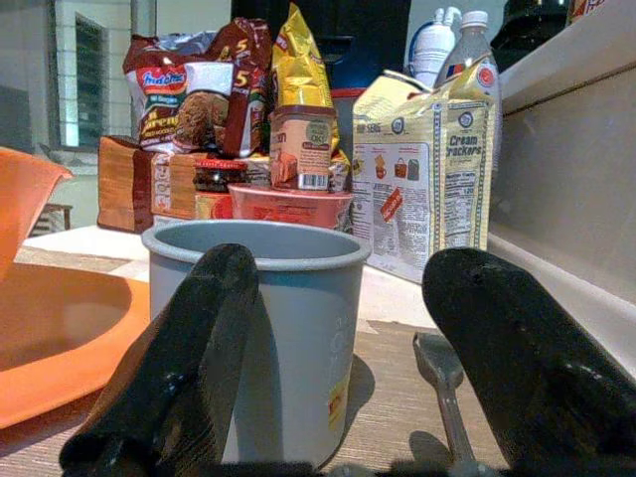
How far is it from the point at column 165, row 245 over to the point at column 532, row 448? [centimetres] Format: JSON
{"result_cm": 10.3}

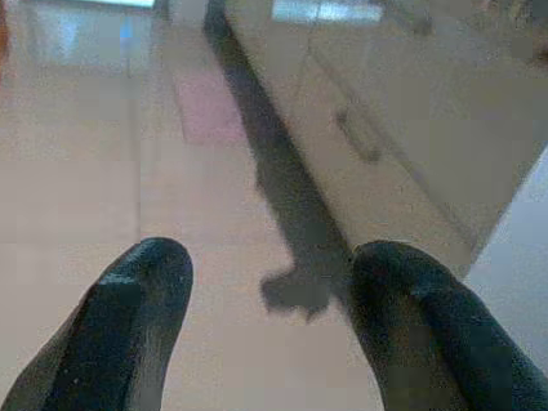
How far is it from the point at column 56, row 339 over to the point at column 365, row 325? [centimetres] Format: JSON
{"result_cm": 5.5}

